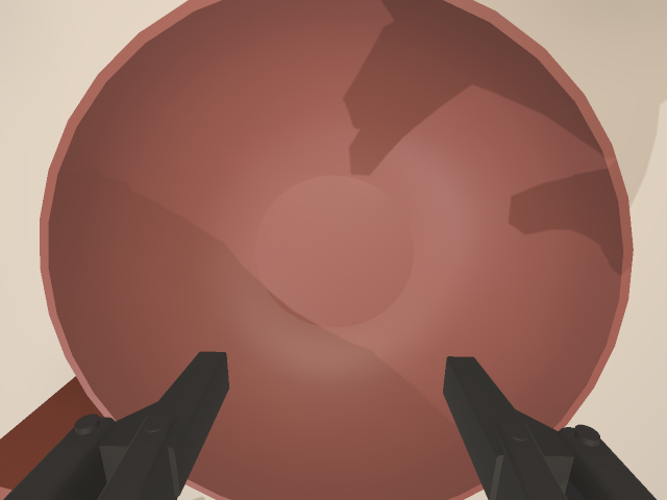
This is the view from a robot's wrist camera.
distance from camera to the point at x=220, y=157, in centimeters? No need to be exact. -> 16cm
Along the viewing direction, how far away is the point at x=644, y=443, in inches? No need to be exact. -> 8in
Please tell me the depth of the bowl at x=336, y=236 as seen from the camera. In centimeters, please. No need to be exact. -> 18cm
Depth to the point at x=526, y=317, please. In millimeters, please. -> 153mm
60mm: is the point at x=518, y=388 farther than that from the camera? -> yes
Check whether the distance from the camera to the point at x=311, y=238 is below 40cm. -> yes
